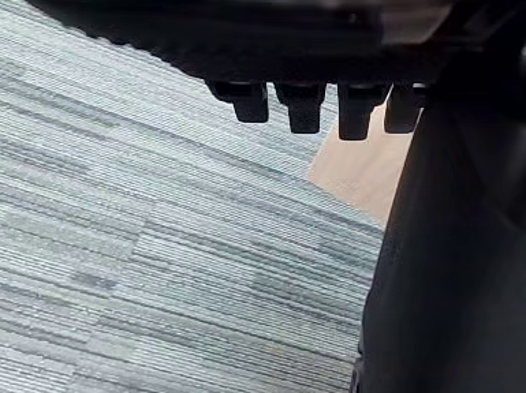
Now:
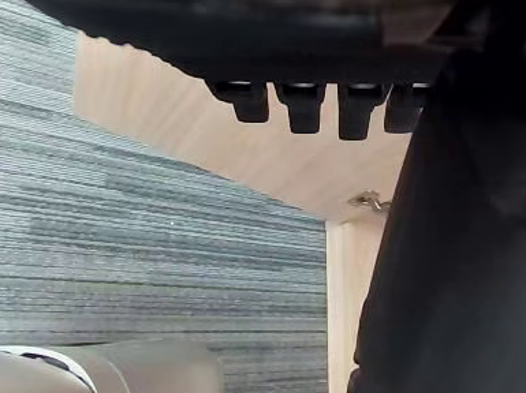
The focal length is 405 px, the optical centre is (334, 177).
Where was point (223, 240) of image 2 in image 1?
hidden
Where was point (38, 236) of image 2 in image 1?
[259, 292]
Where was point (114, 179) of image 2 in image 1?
[326, 243]
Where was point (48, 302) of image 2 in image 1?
[258, 361]
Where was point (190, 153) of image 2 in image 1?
hidden
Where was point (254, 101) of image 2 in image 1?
on the gripper
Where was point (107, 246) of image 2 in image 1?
[313, 311]
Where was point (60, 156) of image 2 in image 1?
[285, 215]
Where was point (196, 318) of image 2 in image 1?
out of view
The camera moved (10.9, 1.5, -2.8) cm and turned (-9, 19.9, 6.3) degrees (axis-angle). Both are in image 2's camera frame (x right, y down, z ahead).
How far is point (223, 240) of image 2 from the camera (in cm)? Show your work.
Match in image 1: hidden, so can't triangulate
Depth ≈ 63.0 cm
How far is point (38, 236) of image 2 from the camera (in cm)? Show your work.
Match in image 1: (259, 292)
Lens distortion: small
With the camera's turn undone = (259, 292) rotated by (9, -19.9, -6.3) degrees = (114, 252)
Disparity in x = 114 − 38 = 76 px
Pixels from centre = 114 − 334 = -220 px
Depth = (focal length × move right − pixels from centre × move ahead) / disparity = (405 × 10.9 − (-220) × (-2.8)) / 76 = (4414.5 − 616) / 76 = 3798.5 / 76 = 50.0 cm
